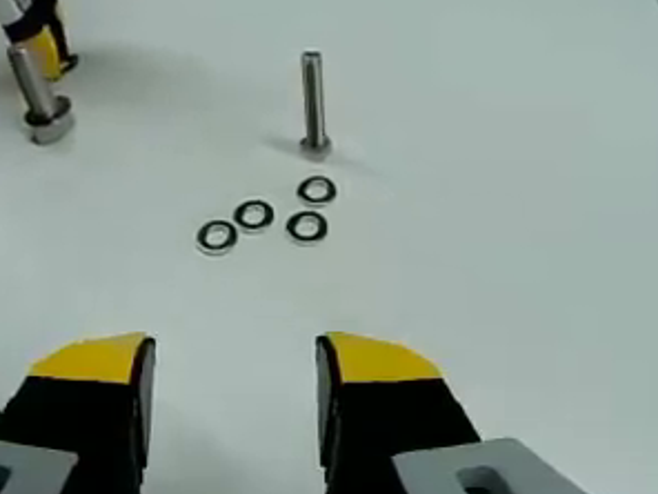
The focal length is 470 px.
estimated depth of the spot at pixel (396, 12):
0.354 m
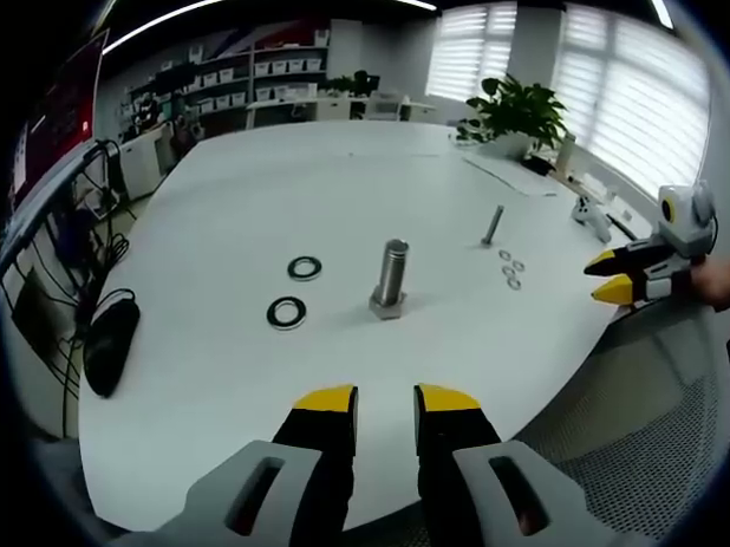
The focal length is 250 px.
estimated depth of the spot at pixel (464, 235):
0.326 m
